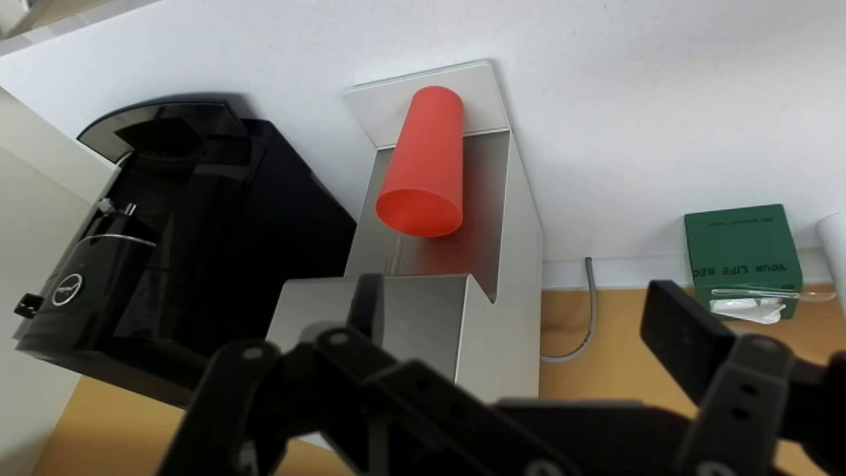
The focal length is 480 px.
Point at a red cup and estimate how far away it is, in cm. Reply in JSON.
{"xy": [418, 202], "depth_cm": 47.4}
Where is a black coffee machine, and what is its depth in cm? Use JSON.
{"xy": [215, 222], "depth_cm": 57.1}
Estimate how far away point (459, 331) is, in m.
0.358
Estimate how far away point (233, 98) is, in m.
0.625
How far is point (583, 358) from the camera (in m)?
0.757
